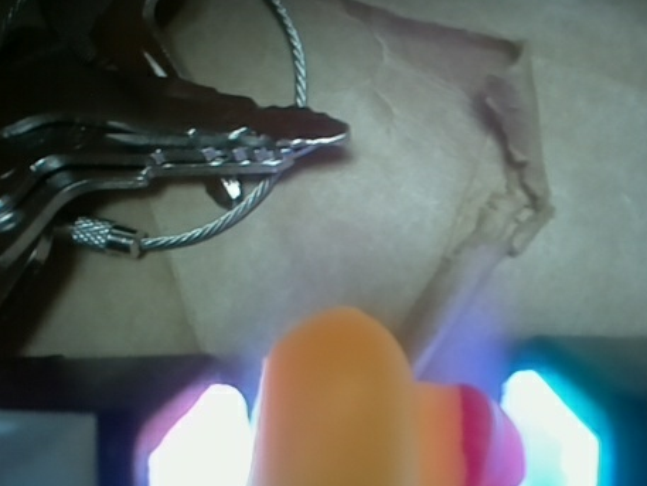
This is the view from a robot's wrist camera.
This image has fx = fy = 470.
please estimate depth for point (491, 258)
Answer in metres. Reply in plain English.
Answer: Measured from the camera, point (491, 258) is 0.062m away.
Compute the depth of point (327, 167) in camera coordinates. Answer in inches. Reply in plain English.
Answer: In this image, the depth of point (327, 167) is roughly 2.6in.
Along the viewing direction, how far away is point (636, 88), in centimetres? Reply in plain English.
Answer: The camera is separated from point (636, 88) by 6.0cm.
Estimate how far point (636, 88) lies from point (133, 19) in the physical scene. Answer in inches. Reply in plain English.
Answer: The actual distance between point (133, 19) and point (636, 88) is close to 2.9in.
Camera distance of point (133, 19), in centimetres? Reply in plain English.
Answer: Point (133, 19) sits 6.8cm from the camera.
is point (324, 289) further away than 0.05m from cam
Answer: yes
